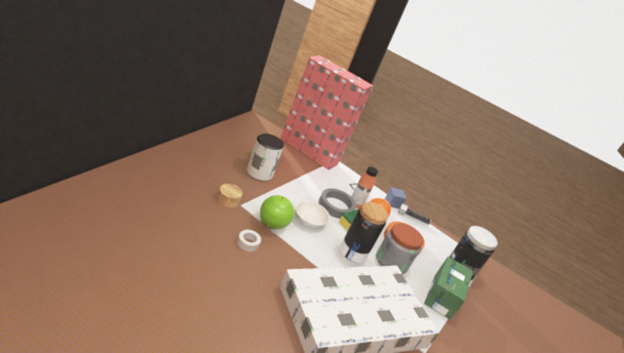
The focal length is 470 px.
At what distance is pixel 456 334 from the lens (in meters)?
1.045

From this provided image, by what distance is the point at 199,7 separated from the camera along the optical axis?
1.101 meters

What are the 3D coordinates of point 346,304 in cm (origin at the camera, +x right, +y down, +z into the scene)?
(6.8, 25.2, 93.2)

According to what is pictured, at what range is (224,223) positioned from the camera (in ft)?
3.552

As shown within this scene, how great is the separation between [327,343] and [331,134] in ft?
2.271

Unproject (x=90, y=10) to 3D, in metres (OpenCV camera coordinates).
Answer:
(-0.403, -0.302, 0.858)

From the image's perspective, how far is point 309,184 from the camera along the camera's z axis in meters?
1.330

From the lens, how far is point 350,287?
0.973 m

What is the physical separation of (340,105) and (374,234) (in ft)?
1.422

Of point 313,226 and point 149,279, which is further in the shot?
point 313,226

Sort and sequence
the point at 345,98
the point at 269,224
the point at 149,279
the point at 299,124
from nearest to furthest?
the point at 149,279 → the point at 269,224 → the point at 345,98 → the point at 299,124

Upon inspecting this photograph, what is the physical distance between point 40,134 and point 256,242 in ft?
1.574

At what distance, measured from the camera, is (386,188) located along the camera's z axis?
9.566ft

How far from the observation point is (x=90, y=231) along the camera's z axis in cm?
93.1

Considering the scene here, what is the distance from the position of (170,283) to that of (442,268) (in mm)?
616

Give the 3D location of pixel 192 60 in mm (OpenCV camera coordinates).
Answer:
(-300, -291, 1186)

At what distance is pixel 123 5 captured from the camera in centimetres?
91.4

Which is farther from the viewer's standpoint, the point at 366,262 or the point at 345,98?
the point at 345,98

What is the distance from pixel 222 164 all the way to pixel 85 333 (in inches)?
23.65

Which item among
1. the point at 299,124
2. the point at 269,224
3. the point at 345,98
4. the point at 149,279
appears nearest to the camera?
the point at 149,279

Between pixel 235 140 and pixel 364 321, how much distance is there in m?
0.703

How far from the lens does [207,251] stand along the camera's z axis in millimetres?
996

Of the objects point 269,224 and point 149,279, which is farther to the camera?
point 269,224
